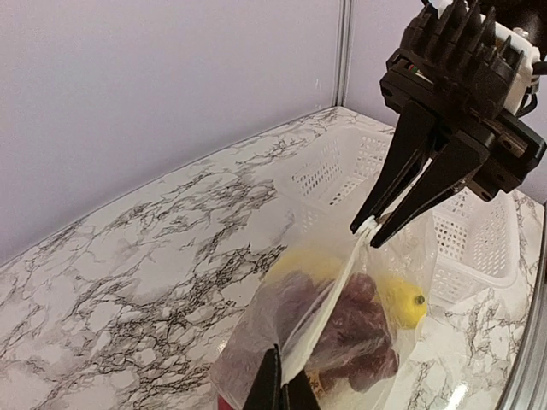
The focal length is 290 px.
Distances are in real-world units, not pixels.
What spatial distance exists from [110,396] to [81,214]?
38.1 centimetres

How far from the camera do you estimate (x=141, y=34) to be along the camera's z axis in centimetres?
42.4

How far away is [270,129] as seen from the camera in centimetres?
78.2

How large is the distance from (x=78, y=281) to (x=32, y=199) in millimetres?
204

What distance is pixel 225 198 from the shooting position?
1.732 ft

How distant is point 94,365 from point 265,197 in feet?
1.289

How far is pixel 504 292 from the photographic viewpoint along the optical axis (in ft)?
1.159

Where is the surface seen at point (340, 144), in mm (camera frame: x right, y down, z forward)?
(115, -123, 521)

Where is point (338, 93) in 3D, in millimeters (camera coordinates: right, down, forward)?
(203, -397, 909)

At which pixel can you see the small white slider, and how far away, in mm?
(367, 228), 151 mm

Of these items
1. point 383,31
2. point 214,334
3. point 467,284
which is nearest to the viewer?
point 467,284

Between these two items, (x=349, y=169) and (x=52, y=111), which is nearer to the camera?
(x=52, y=111)

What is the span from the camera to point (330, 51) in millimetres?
790

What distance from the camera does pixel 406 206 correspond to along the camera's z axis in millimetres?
140

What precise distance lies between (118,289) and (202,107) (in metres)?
0.421

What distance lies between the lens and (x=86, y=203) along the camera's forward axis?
50.2 centimetres

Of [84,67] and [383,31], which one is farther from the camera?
[383,31]

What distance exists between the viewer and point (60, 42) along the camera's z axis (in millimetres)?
327
